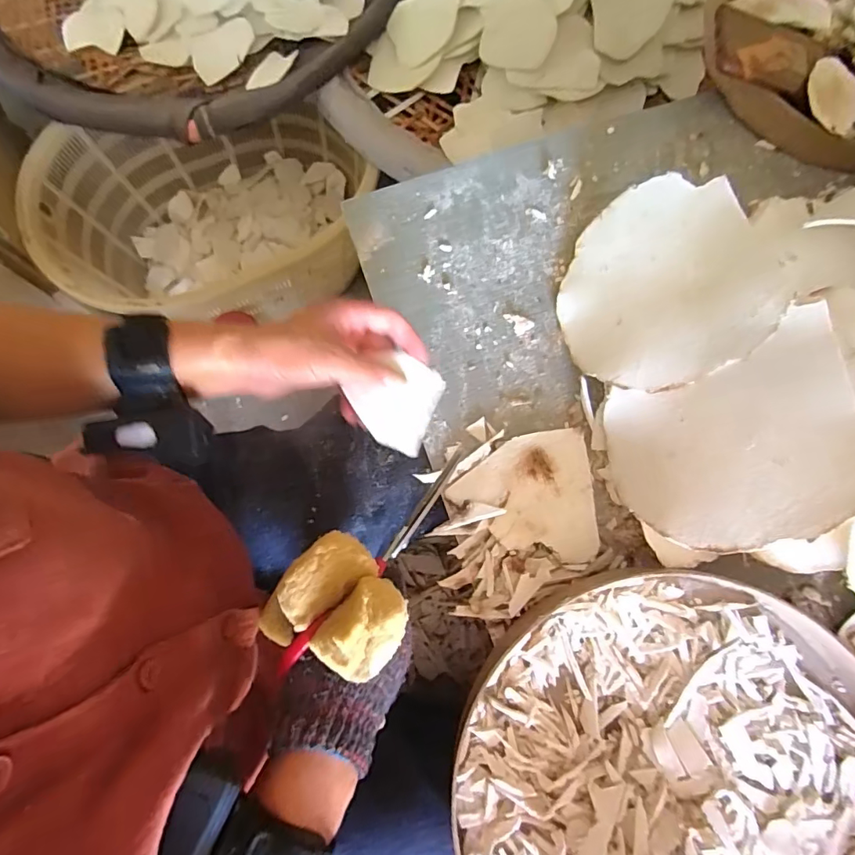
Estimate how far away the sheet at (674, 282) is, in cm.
40.3
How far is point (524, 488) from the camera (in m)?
0.399
